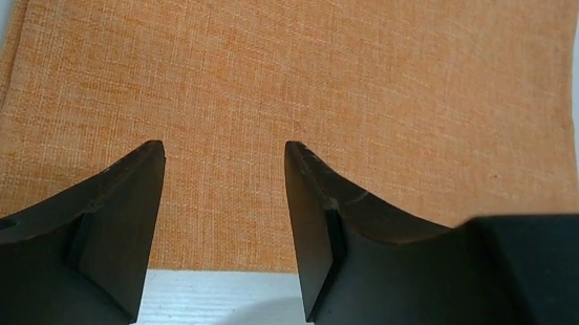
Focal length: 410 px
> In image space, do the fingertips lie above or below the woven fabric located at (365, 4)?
below
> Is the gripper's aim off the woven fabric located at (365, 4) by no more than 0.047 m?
no
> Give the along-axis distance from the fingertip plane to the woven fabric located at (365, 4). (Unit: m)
0.157
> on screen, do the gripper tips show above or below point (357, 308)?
above
